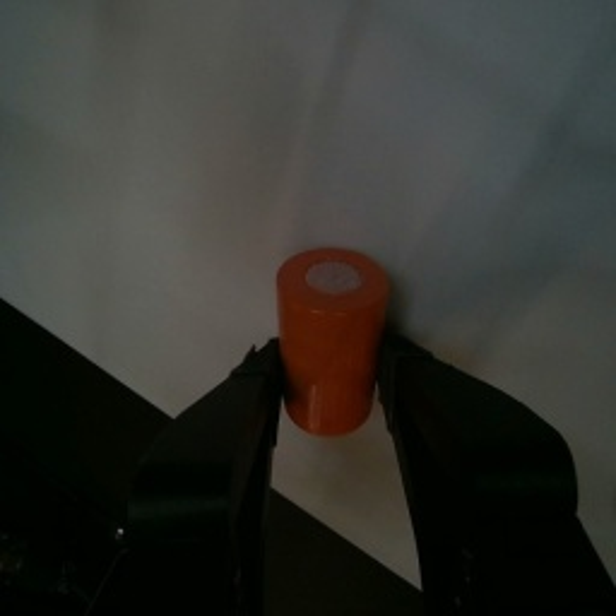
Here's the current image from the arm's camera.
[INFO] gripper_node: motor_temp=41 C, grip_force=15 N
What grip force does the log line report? 15 N
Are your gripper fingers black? Yes, your gripper fingers are black.
The spot at pixel [203, 494] — depth? Roughly is fine. 7 centimeters.
I'd like to know the distance between the spot at pixel [203, 494] and the spot at pixel [472, 111]. Roughly is fine. 11 centimeters.
Who's farther from the camera here, the spot at pixel [369, 237] or the spot at pixel [405, 552]? The spot at pixel [405, 552].
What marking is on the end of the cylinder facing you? A pale, whitish round spot
Determine whether the white sheet at [458, 145] is positioned at a distance of less than 5 centimeters from the camera. Yes or no? No.
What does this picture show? A dim view of your two black gripper fingers on either side of an orange cylinder, with a pale surface behind it and a dark area at the lower left.
